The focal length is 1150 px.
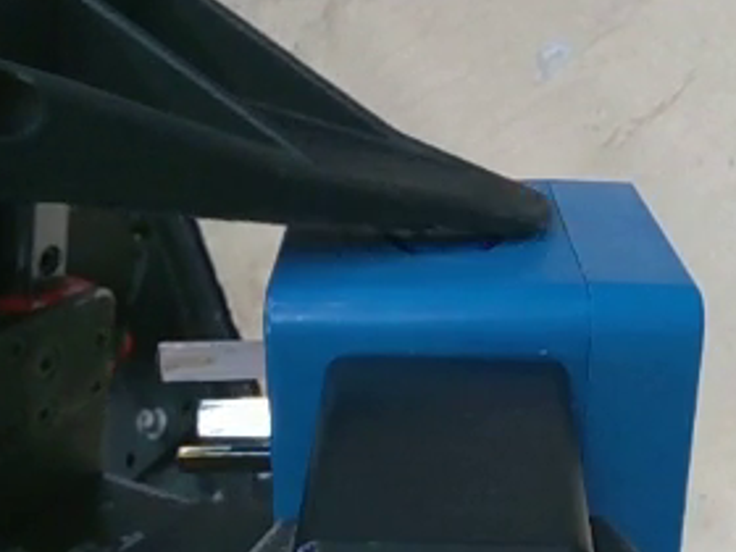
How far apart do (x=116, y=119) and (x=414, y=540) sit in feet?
0.219

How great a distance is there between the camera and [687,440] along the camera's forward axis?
0.152 metres

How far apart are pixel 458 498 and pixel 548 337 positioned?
3.7cm

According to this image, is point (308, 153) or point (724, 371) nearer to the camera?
point (308, 153)

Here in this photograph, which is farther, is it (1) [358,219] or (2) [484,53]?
(2) [484,53]

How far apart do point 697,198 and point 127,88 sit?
245 millimetres

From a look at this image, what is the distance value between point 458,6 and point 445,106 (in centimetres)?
4.3

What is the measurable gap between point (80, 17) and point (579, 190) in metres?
0.083

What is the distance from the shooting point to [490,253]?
0.534 ft

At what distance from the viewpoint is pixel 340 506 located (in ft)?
0.379

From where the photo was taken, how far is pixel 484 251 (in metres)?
0.163

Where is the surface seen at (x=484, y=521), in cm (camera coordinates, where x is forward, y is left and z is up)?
(11.2, -1.2, -2.4)

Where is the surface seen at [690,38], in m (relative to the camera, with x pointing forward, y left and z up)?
(0.385, -0.111, 0.082)

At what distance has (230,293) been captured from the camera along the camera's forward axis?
51.5cm

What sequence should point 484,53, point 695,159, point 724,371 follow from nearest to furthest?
point 724,371 → point 695,159 → point 484,53

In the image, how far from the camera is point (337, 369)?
147 mm

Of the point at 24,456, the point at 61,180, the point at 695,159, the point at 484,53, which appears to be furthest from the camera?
the point at 484,53

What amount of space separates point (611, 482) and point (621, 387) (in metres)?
0.014

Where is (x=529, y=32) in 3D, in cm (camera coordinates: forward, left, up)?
(43.5, -6.2, 9.3)

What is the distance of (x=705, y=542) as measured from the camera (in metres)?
0.336

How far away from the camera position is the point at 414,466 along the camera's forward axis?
0.403 feet

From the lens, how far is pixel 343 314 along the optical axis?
149 mm
